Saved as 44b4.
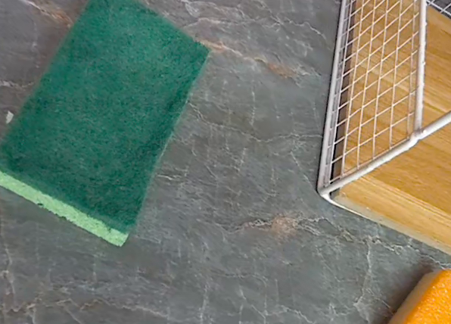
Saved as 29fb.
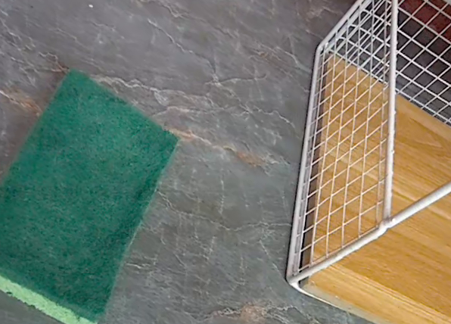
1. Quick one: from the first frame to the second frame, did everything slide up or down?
down
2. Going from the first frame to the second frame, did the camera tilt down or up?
up
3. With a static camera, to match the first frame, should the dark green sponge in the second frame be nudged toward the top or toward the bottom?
toward the top
